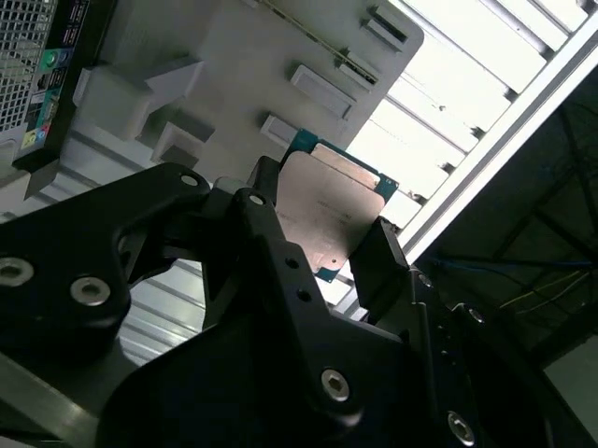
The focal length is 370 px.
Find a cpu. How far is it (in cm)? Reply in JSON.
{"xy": [332, 200], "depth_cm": 14.0}
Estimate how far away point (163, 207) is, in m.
0.092
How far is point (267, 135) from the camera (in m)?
0.318
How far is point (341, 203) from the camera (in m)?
0.141
